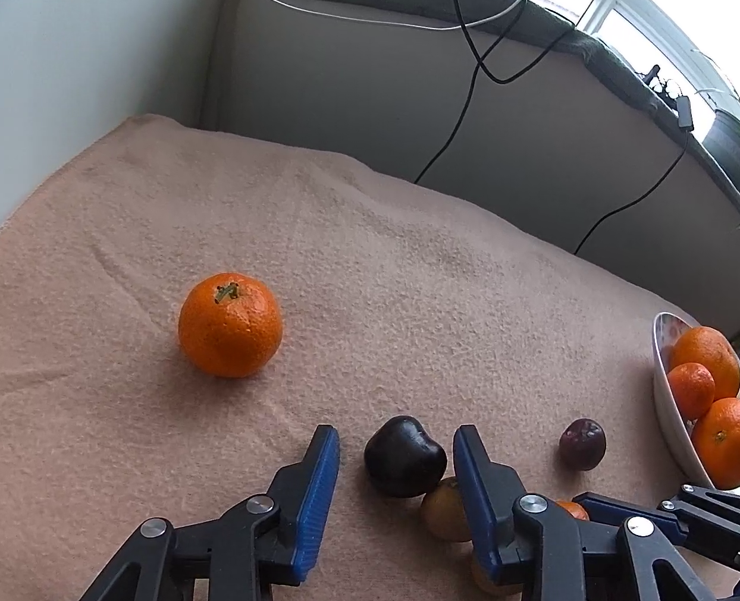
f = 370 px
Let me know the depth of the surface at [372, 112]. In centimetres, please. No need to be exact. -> 34 cm.
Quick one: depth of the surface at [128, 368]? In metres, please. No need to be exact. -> 0.11 m.
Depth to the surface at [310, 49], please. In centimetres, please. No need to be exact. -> 30 cm.
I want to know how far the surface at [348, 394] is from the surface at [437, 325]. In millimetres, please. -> 61 mm.
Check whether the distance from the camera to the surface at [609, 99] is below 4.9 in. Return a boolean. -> False
